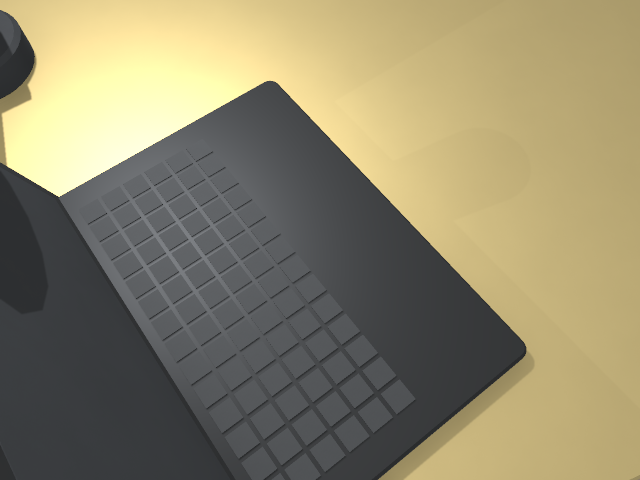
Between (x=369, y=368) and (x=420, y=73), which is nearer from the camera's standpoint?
(x=369, y=368)

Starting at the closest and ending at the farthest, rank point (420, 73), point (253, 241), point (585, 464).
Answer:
1. point (585, 464)
2. point (253, 241)
3. point (420, 73)

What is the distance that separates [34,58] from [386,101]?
0.324 m

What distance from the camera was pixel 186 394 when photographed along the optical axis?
37.5 centimetres

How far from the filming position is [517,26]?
1.783ft

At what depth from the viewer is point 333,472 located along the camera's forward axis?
0.352 metres

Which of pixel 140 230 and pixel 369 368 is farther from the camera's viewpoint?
pixel 140 230

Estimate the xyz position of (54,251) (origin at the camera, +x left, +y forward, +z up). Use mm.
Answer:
(166, 361, -7)

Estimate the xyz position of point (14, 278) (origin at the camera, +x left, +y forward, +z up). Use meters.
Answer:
(0.154, 0.290, -0.019)

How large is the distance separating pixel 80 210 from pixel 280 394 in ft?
0.691

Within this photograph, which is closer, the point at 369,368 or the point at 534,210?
the point at 369,368

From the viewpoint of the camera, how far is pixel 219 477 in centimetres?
33.1

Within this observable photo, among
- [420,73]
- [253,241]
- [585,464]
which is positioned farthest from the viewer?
[420,73]

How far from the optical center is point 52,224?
1.288 feet

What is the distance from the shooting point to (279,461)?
35.4cm

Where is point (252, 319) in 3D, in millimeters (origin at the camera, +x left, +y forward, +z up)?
(47, 397, -55)

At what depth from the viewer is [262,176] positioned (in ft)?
1.490

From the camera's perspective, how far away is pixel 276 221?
0.435 m

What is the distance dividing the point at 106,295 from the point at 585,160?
0.383m

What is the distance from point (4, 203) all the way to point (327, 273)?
0.694 ft

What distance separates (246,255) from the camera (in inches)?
16.56

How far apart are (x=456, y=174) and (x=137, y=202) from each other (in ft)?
0.830

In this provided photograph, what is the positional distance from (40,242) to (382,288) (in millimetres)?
224
